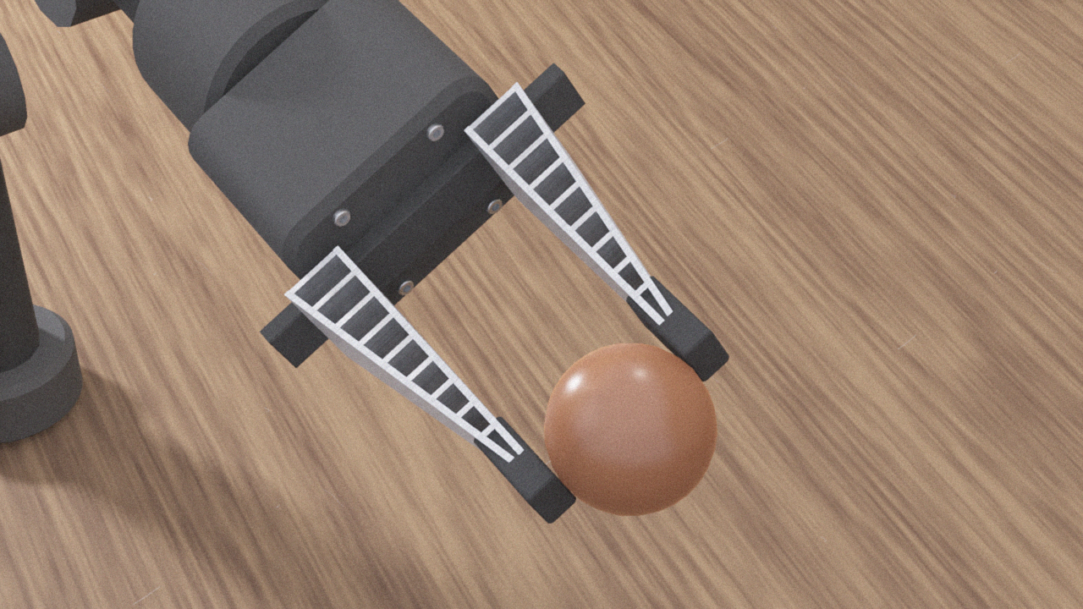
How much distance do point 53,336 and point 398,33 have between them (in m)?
0.56

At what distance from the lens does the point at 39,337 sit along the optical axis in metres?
1.11

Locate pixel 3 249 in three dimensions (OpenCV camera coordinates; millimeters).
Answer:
(-261, -27, 1056)

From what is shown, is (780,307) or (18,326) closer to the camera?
(18,326)

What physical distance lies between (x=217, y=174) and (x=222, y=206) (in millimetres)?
659

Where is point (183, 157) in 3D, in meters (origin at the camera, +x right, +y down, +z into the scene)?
(-0.214, -0.088, 1.298)

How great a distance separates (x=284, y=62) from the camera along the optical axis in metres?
0.61

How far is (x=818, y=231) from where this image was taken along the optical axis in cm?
122.3

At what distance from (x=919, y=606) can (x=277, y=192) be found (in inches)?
19.91

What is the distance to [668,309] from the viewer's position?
1.777 feet

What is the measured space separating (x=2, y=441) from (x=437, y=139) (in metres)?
0.58

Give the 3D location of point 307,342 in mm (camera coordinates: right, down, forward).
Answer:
(-64, 11, 596)

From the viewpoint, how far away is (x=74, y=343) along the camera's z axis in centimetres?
111.4

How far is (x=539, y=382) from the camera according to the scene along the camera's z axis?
3.700 feet

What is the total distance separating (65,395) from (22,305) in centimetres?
5.4

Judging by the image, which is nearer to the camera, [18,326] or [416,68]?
[416,68]

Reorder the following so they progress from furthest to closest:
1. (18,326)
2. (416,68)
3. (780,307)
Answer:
(780,307) > (18,326) > (416,68)

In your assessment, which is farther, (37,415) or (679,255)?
(679,255)

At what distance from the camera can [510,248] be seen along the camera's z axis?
121.9cm

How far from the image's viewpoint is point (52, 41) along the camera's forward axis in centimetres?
140.6

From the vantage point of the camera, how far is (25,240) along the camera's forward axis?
123.7 centimetres

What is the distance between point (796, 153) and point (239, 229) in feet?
1.08

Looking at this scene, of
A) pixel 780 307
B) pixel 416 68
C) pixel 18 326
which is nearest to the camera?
pixel 416 68
